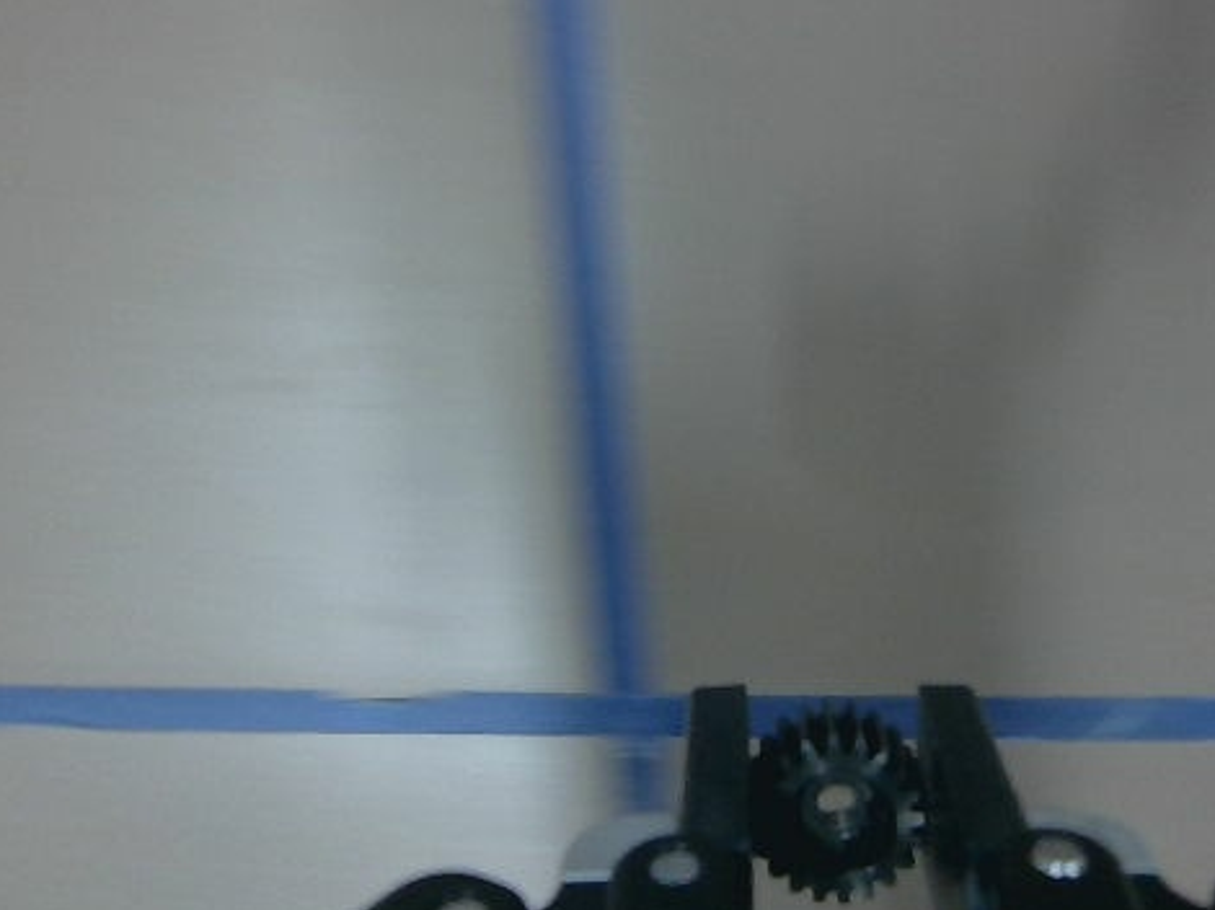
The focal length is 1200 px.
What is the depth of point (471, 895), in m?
0.107
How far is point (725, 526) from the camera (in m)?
0.251
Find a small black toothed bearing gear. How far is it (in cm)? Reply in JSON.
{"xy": [838, 776], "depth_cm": 13.5}
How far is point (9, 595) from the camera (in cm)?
26.0
